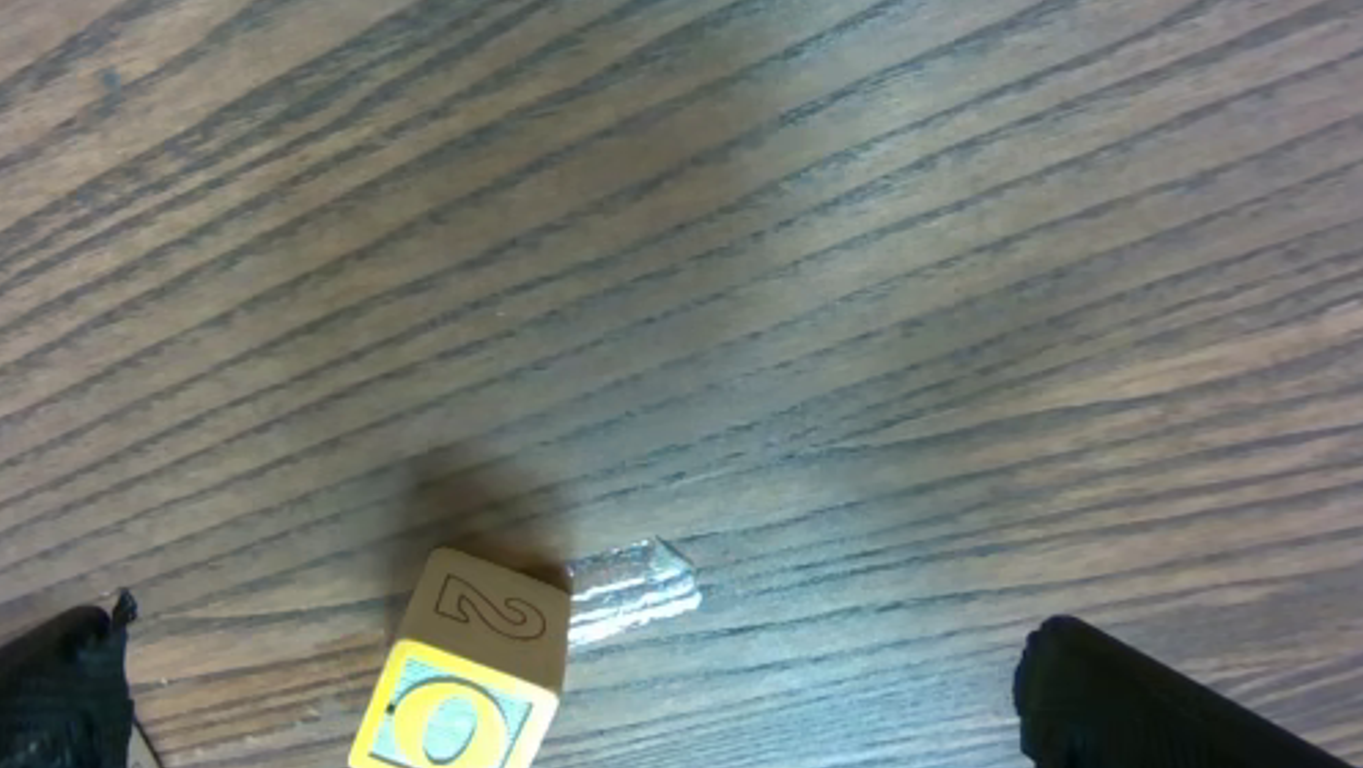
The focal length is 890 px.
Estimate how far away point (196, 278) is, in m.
0.161
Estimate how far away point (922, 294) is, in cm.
15.5
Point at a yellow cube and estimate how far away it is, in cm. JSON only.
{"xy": [467, 695], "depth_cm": 15.0}
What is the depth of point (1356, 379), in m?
0.156
